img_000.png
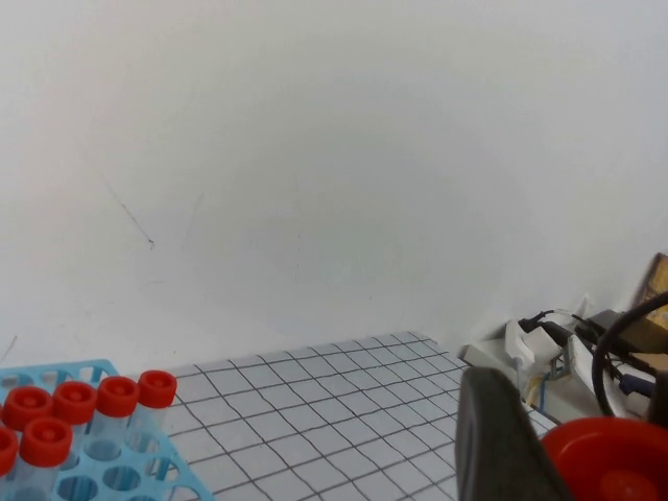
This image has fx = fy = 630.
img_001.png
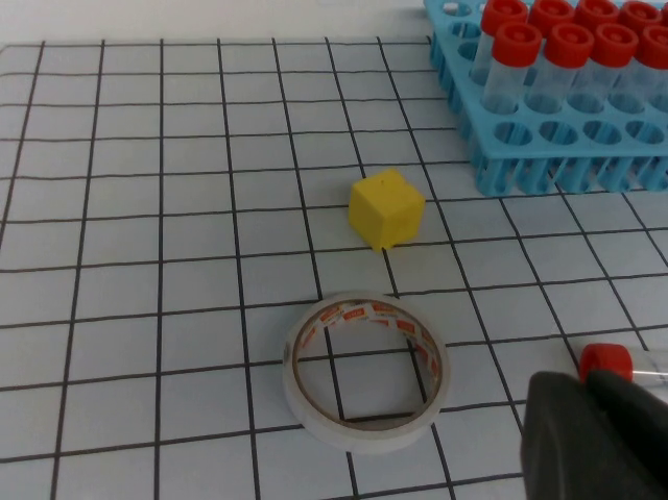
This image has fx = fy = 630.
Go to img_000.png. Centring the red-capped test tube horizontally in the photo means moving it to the right.
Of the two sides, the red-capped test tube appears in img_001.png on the right.
